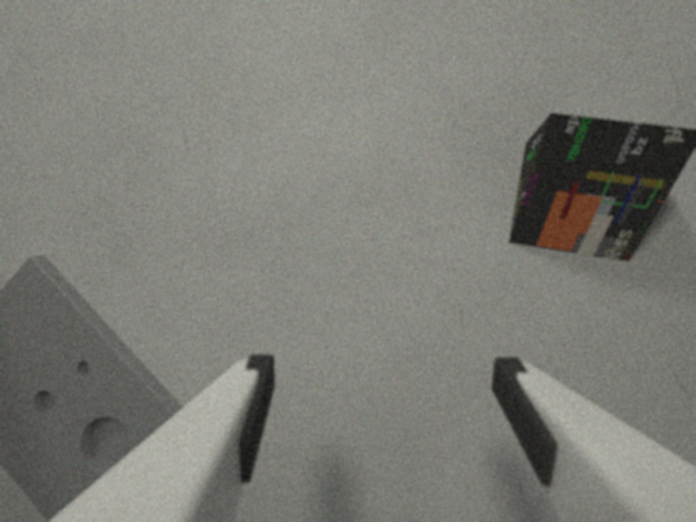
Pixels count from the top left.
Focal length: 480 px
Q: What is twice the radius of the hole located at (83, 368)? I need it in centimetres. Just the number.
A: 0.6
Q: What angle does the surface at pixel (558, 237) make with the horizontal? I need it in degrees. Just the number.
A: 43
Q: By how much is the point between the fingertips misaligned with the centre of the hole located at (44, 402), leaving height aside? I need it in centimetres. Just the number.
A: 15.3
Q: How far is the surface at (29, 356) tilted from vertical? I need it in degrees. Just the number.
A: 90
